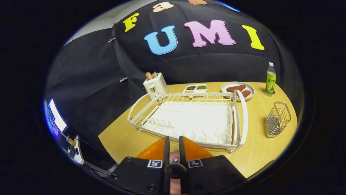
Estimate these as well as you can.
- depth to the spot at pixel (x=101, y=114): 68 cm
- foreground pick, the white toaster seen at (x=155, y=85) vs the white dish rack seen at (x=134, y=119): the white dish rack
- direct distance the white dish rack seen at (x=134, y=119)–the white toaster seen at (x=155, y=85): 26 cm
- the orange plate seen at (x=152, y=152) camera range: 9 cm
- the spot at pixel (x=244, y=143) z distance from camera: 11 cm
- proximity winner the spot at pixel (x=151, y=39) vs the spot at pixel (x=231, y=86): the spot at pixel (x=231, y=86)
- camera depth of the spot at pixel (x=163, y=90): 54 cm
